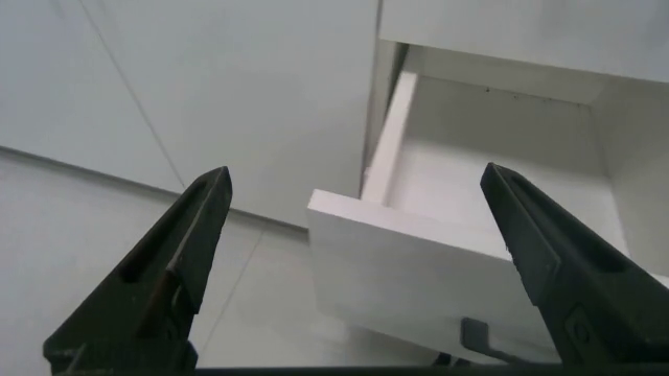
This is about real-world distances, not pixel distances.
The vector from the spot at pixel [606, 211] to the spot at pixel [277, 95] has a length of 17.8in.
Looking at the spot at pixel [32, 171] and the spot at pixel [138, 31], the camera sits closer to the spot at pixel [138, 31].
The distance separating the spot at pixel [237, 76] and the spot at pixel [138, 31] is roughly 5.2in.
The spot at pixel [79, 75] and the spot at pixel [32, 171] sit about 20.5in from each other.
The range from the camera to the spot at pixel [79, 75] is 20.8in.
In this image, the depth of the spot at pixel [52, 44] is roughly 19.4in.
